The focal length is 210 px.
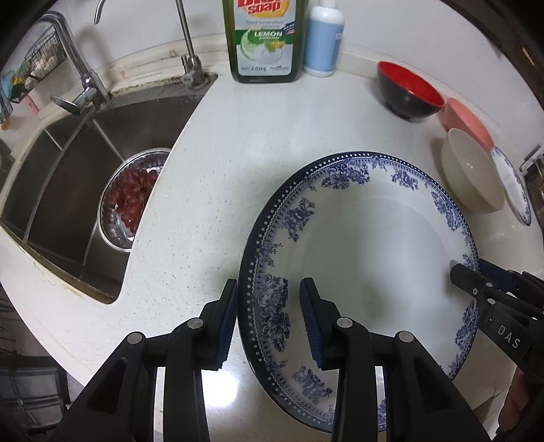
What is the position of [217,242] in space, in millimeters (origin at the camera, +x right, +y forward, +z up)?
(-42, 165, -9)

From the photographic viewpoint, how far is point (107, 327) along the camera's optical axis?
133 mm

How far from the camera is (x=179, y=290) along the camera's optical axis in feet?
0.493

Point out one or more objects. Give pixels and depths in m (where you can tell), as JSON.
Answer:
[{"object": "big plate", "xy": [367, 244], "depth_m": 0.144}, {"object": "green bottle", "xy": [264, 37]}, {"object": "sink", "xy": [68, 190]}]

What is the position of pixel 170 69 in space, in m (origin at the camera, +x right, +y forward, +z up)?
(-0.196, 0.287, 0.323)

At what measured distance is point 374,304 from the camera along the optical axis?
0.130 m

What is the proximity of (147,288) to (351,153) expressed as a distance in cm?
19.8

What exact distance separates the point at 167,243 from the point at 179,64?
37.6 centimetres

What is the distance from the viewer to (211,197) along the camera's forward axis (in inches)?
7.10

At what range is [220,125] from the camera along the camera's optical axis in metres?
0.216

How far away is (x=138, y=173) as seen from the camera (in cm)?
33.9

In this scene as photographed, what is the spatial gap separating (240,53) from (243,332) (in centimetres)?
30.2

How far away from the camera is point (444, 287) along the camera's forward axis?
0.415ft

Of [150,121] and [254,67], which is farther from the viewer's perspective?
[150,121]

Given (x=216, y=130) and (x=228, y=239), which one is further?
(x=216, y=130)

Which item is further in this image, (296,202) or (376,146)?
(376,146)

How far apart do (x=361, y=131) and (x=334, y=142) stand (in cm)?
4.9

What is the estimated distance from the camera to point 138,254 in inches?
6.31
